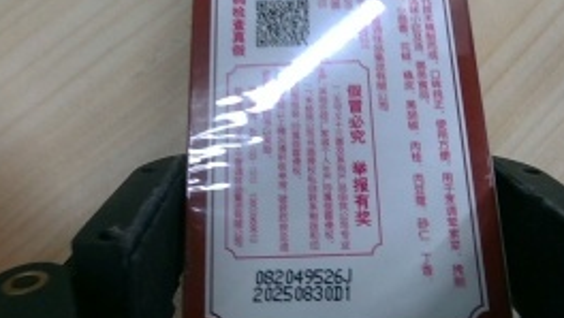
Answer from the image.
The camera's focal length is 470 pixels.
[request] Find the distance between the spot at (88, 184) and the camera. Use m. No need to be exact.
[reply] 0.12 m
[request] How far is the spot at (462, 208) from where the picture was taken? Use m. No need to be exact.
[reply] 0.08 m
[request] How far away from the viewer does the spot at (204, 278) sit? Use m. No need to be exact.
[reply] 0.08 m
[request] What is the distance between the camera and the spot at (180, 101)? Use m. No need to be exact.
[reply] 0.12 m
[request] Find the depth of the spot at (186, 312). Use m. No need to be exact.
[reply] 0.08 m
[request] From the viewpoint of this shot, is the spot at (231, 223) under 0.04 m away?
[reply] no
